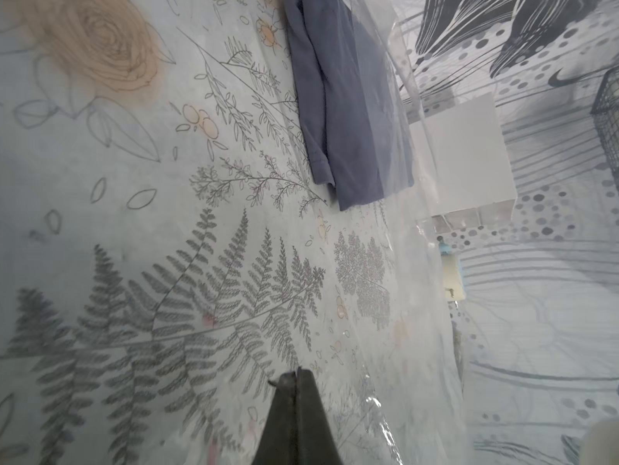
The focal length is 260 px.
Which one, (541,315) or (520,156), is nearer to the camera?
(541,315)

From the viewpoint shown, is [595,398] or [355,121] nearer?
[355,121]

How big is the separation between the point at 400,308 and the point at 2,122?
1.239ft

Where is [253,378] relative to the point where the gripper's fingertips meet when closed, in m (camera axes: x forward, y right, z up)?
(0.030, -0.021, -0.015)

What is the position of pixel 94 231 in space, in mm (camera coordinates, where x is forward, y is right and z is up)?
(79, -69, 0)

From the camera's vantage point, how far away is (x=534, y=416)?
555 millimetres

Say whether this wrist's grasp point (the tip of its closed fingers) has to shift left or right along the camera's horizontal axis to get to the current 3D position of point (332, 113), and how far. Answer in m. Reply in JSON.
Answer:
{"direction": "right", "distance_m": 0.024}

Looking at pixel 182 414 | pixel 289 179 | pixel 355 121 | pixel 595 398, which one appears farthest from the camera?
pixel 595 398

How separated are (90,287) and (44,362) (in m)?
0.020

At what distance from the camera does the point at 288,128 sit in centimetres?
18.7

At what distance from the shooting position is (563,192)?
597 mm

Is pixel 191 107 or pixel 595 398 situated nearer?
pixel 191 107

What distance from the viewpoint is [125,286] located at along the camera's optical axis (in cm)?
8.4

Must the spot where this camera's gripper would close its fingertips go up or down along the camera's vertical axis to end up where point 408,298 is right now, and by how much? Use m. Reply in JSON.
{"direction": "down", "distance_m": 0.041}

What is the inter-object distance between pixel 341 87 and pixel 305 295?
0.496 feet

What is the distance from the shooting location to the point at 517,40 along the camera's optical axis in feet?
1.373

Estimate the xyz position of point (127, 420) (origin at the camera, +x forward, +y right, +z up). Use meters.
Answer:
(0.078, -0.058, -0.056)

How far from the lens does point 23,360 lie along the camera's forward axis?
0.203 ft

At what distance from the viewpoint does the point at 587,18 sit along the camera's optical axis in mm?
414

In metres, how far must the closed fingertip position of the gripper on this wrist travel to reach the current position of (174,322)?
0.049

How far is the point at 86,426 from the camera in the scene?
70 millimetres

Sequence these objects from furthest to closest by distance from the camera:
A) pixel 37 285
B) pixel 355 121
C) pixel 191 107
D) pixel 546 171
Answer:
pixel 546 171 → pixel 355 121 → pixel 191 107 → pixel 37 285

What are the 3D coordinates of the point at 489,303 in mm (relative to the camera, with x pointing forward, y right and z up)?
(633, 413, -154)

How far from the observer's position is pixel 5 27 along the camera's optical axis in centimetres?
6.8

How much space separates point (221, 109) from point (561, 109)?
738 millimetres

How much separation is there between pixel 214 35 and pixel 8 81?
100 mm

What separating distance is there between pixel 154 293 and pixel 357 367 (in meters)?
0.184
